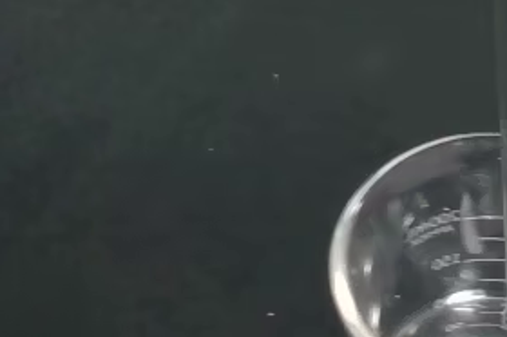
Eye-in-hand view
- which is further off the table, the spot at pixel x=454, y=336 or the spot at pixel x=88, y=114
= spot at pixel x=454, y=336
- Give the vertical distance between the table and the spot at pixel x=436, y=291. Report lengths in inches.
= 1.9
